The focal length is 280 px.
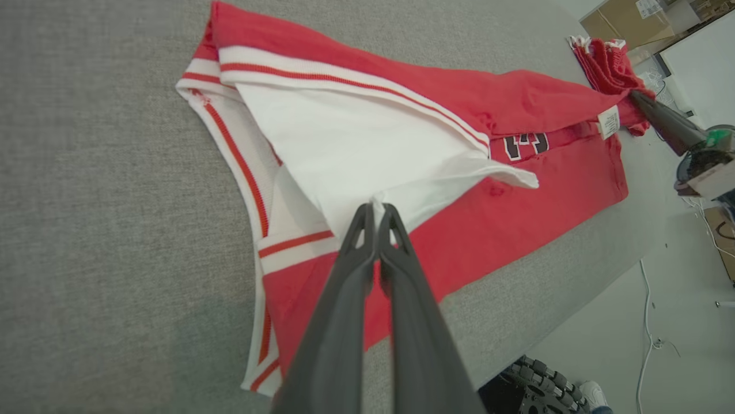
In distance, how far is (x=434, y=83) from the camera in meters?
0.194

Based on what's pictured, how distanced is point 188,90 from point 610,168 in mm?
440

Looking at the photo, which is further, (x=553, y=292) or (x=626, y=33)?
(x=626, y=33)

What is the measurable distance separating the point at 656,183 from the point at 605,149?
0.808 ft

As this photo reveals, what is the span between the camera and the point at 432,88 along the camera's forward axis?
189 millimetres

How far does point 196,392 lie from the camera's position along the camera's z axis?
11.5 cm

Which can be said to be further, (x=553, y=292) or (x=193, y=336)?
(x=553, y=292)

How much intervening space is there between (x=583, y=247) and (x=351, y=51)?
0.299 m

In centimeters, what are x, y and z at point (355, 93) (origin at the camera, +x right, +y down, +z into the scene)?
(-0.7, -6.3, 15.4)

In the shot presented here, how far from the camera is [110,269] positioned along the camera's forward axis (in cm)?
10.8

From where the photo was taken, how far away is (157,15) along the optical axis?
0.135 m

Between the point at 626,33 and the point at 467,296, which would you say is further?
the point at 626,33

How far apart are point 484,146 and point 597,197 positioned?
21.9 cm

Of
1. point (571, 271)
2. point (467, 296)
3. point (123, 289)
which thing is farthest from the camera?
point (571, 271)

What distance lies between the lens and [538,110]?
24.1 centimetres

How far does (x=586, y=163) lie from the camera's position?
0.310 metres

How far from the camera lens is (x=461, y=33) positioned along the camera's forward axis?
26.2cm

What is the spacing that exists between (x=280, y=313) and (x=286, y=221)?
0.042m

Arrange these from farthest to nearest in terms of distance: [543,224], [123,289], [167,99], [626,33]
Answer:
[626,33]
[543,224]
[167,99]
[123,289]

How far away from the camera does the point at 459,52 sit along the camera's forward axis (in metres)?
0.249

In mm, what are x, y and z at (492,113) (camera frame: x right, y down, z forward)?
(98, -73, 216)

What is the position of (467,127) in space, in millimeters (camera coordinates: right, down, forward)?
(68, -54, 188)

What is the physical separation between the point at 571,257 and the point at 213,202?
0.312 metres
